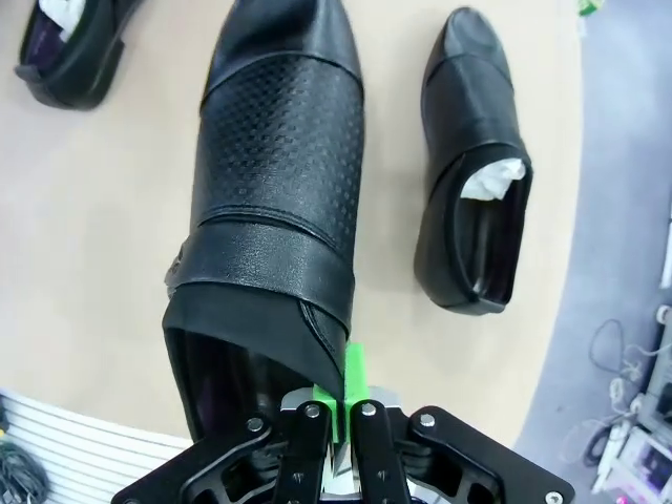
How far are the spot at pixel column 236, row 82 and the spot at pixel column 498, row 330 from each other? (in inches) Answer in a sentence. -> The straight-line distance between the spot at pixel column 236, row 82 and the spot at pixel column 498, row 330 is 13.3 inches.
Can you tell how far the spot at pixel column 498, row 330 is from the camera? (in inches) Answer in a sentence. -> Relative to the camera, the spot at pixel column 498, row 330 sits at a depth of 14.4 inches.
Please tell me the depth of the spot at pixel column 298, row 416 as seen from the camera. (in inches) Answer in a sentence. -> The spot at pixel column 298, row 416 is at a depth of 4.2 inches.
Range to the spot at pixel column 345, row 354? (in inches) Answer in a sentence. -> From where the picture was taken, the spot at pixel column 345, row 354 is about 5.2 inches away.
